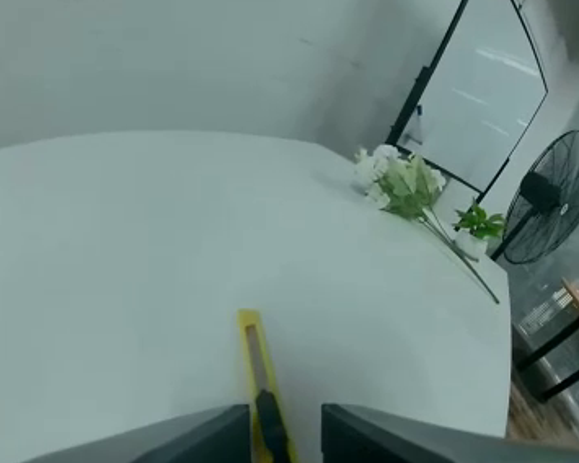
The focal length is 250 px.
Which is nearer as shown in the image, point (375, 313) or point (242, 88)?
point (375, 313)

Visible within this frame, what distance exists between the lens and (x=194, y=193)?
25.5 cm

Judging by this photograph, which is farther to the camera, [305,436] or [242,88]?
[242,88]

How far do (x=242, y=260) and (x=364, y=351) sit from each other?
4.49 inches

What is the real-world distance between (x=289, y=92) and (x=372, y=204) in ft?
2.38

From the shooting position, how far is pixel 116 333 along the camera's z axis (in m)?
0.11

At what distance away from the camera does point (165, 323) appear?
0.403ft

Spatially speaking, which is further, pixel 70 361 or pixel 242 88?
pixel 242 88

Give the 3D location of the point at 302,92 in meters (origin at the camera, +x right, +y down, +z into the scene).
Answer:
(0.053, -0.557, 0.952)

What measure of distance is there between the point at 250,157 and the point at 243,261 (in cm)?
26.2

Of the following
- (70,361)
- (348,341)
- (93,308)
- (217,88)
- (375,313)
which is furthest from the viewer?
(217,88)

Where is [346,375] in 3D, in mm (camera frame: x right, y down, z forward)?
(36, 87, 131)

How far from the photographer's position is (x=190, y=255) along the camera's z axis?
176 mm

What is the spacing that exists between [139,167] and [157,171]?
0.02 meters

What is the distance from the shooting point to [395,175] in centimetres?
36.1

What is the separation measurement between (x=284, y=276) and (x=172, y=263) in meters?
0.09

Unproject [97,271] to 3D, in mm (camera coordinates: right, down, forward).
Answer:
(-126, 21, 135)

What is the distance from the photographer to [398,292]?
0.23 meters

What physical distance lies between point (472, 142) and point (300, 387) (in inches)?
57.61

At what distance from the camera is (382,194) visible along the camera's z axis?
1.311ft

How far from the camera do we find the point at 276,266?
0.20 meters

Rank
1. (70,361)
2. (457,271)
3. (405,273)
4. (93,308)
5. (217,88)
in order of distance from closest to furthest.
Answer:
(70,361), (93,308), (405,273), (457,271), (217,88)

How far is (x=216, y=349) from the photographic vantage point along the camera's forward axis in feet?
0.39
